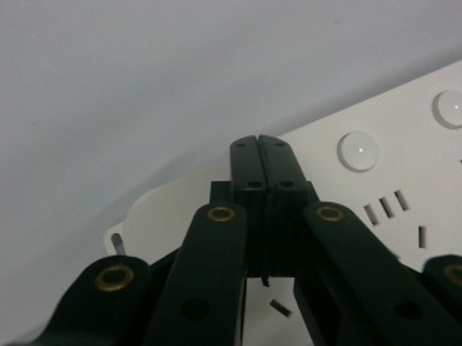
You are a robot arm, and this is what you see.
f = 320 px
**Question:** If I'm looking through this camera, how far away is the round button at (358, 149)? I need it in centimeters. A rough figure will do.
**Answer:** The depth is 12 centimeters.

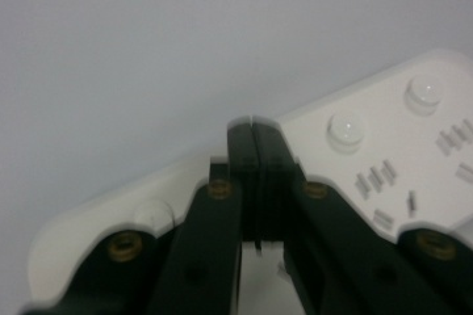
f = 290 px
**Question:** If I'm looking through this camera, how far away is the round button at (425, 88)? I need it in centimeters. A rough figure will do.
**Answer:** The depth is 13 centimeters.

